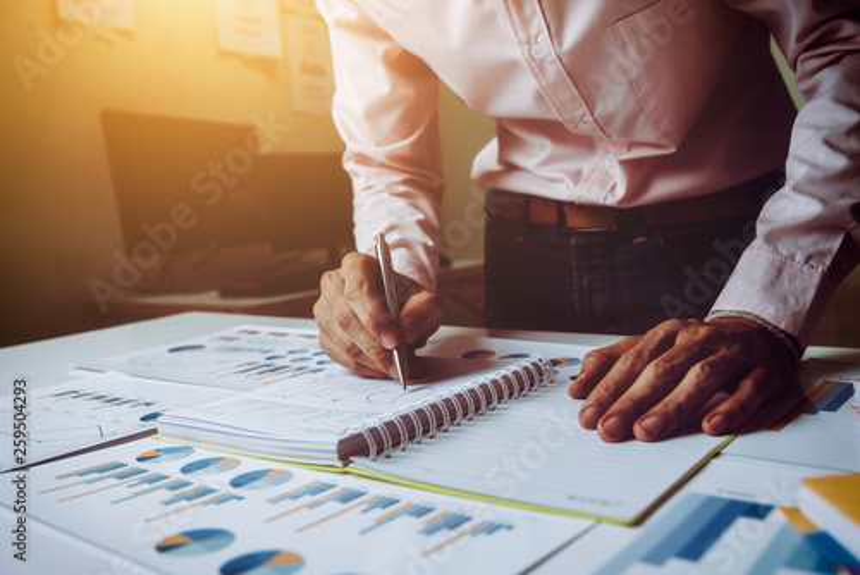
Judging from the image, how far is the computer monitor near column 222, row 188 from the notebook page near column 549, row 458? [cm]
147.7
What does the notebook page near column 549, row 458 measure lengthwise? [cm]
21.7
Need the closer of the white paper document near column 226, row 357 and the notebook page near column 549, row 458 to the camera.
notebook page
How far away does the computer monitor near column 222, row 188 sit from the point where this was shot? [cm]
197.8
